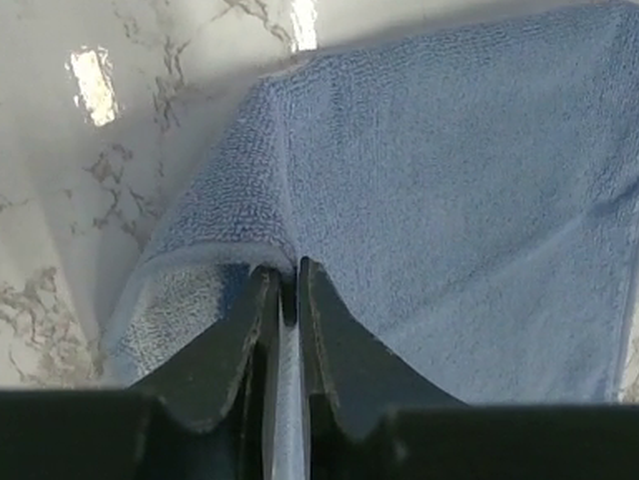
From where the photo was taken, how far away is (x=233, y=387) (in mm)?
79

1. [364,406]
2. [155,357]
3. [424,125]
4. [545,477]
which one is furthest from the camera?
[424,125]

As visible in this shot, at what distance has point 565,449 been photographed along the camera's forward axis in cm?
3.4

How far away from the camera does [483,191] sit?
0.254 m

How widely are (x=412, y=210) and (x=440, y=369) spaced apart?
0.078 meters

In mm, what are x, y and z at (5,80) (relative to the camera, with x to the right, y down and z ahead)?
(-75, -38, 149)

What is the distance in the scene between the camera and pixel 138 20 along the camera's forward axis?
6.44 inches

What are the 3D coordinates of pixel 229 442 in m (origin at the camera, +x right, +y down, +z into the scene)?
(-0.009, 0.021, 0.068)

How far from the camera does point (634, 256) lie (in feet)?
1.040

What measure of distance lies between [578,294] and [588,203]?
0.160ft

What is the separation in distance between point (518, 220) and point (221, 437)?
23.0cm

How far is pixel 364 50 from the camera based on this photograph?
202mm

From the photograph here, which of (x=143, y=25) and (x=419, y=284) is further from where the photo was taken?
(x=419, y=284)

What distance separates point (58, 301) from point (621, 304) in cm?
26.9

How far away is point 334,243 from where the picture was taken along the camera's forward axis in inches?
8.76

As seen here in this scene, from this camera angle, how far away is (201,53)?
17.7cm

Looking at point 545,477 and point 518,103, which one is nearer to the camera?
point 545,477

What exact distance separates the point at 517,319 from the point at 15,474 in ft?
0.925

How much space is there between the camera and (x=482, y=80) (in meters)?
0.234

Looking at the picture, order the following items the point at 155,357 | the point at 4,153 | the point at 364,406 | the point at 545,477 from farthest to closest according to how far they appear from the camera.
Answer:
the point at 155,357, the point at 4,153, the point at 364,406, the point at 545,477

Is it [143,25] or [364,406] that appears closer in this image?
[364,406]

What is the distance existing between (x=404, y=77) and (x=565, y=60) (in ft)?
0.255

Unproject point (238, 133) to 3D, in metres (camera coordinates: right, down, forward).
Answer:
(-0.021, -0.028, 0.169)
